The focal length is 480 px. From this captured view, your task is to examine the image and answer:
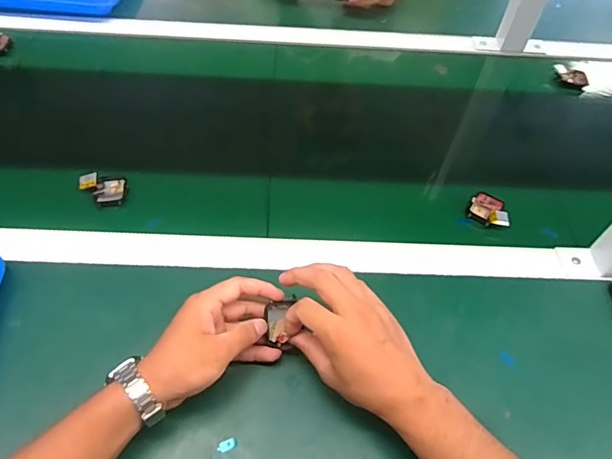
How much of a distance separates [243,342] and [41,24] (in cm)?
64.7

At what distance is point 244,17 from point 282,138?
44.9cm

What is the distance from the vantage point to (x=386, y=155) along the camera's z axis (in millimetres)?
1301

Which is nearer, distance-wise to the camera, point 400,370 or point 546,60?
point 400,370

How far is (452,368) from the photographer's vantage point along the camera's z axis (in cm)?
46.4

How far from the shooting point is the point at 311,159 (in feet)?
4.299

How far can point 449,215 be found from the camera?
0.587 m

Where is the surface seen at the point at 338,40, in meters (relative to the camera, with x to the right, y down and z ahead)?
(0.054, -0.312, 0.793)

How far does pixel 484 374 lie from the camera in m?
0.466

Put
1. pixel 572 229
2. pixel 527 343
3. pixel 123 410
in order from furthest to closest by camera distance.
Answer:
pixel 572 229 > pixel 527 343 > pixel 123 410

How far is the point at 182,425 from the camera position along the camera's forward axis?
0.418 meters

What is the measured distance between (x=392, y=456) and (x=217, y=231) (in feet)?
0.991

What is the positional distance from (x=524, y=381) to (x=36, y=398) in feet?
1.479

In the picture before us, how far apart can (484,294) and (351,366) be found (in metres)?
0.211

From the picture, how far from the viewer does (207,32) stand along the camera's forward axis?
30.18 inches

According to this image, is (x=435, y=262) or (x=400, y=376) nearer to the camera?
(x=400, y=376)

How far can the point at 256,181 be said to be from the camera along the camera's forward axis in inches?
23.25

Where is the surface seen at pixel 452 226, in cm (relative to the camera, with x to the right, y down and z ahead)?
(17.7, -0.4, 58.4)

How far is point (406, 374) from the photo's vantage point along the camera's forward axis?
0.384 metres

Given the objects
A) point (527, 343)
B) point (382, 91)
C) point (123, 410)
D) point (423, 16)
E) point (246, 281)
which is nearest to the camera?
point (123, 410)

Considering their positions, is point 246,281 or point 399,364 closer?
point 399,364

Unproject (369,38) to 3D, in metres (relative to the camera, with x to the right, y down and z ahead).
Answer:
(0.106, -0.320, 0.805)

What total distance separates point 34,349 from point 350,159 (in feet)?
3.270
